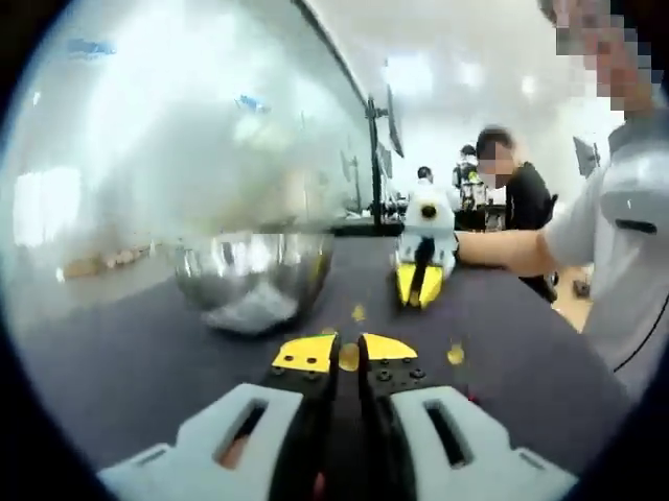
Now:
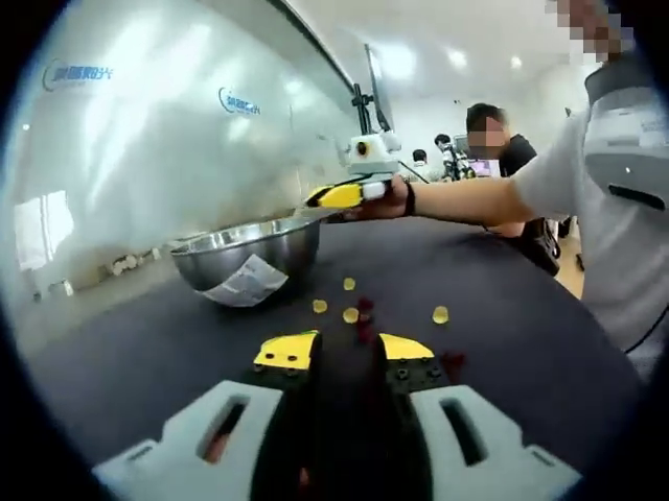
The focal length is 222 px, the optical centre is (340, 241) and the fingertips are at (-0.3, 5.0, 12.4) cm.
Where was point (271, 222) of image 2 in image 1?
[278, 235]
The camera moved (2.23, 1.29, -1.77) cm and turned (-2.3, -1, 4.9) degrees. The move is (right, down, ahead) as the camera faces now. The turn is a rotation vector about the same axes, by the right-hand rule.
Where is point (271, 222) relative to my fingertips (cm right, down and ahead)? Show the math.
In image 1: (278, 235)
Lens distortion: too large to triangulate
Estimated depth ≈ 35.5 cm
Right of the camera ≈ -11.5 cm
Down from the camera ≈ -3.2 cm
Offset = (right, down, depth) - fingertips = (-11.5, -3.2, 35.5) - (-0.3, 5.0, 12.4) = (-11.2, -8.2, 23.1) cm
Between the fingers? no
